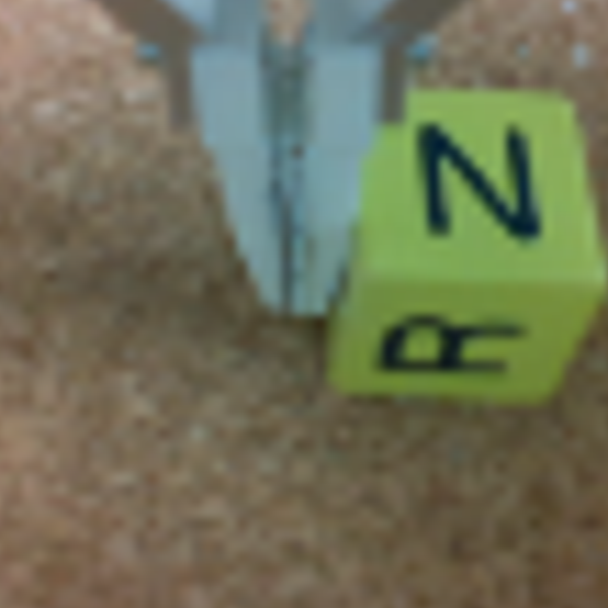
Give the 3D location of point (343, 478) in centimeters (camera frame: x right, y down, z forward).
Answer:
(0.6, 2.6, 17.8)

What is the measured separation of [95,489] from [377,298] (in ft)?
0.162

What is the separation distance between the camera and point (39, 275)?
0.193 m

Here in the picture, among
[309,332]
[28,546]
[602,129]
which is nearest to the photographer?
[28,546]

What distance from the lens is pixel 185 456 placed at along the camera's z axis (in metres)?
0.178

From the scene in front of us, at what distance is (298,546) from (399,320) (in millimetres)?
36

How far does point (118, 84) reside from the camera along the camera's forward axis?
0.217 metres

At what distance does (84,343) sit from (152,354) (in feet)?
0.035

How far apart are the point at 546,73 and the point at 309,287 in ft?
0.252

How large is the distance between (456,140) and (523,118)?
1.2 cm

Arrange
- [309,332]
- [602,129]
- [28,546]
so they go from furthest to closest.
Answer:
[602,129] → [309,332] → [28,546]

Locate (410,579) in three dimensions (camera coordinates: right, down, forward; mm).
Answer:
(15, 39, 171)

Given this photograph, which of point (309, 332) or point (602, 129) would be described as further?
point (602, 129)

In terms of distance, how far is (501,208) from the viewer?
174 mm

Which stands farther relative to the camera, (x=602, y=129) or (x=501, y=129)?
(x=602, y=129)

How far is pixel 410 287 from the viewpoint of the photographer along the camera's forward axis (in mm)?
171

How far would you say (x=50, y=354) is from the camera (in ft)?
0.609

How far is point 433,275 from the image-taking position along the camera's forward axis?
6.64 inches

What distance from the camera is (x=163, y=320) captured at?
0.624 feet

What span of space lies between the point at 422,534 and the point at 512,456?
1.9cm

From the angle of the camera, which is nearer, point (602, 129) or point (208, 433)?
point (208, 433)

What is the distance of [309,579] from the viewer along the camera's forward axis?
0.169m

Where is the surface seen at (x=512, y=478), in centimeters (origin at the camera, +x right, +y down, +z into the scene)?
(3.1, 2.6, 18.0)
